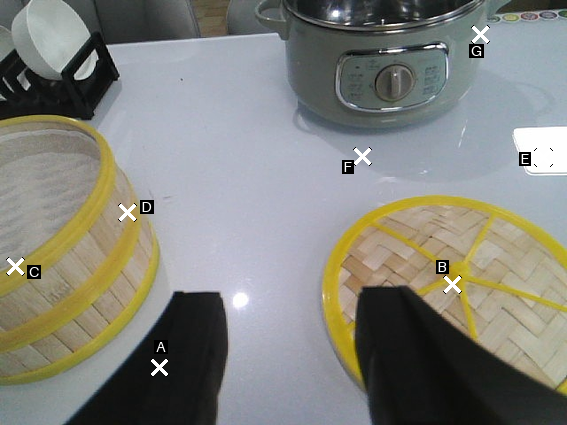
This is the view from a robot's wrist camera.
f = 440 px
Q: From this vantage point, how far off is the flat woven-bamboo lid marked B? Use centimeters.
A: Close to 35.5 cm.
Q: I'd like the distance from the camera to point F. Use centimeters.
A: Maybe 53.0 cm.
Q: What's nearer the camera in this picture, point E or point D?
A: Point D is closer to the camera.
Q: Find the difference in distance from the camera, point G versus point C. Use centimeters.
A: Looks like 18.7 cm.
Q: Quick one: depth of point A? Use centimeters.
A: It's roughly 8.1 cm from the lens.
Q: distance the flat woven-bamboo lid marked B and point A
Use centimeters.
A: About 32.0 cm, straight-line.
